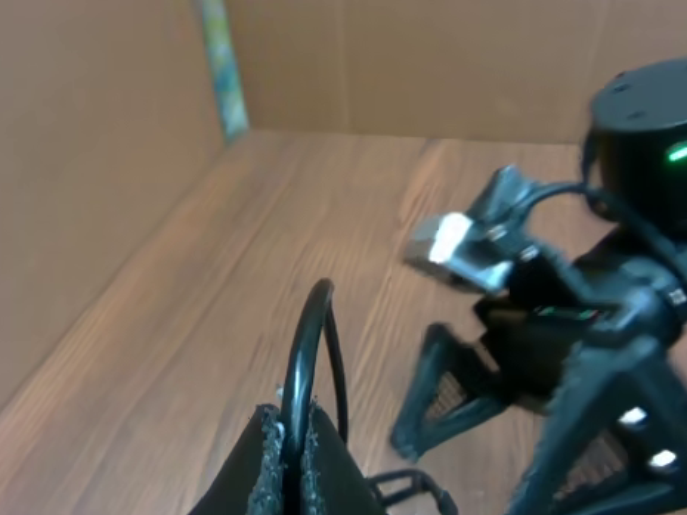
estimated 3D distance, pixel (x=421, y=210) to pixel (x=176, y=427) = 456 millimetres
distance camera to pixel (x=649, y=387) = 176 millimetres
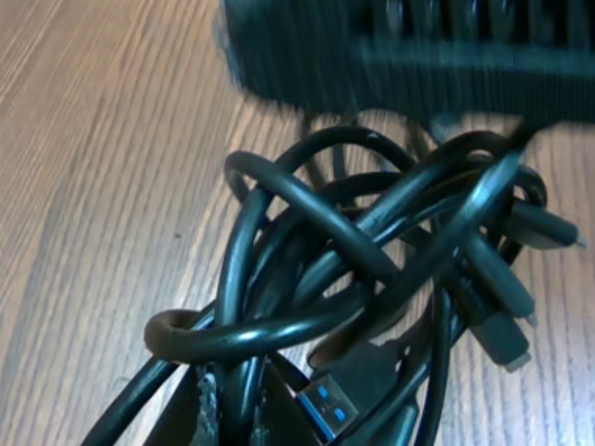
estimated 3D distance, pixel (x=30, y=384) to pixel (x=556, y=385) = 321 millimetres
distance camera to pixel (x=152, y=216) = 364 millimetres
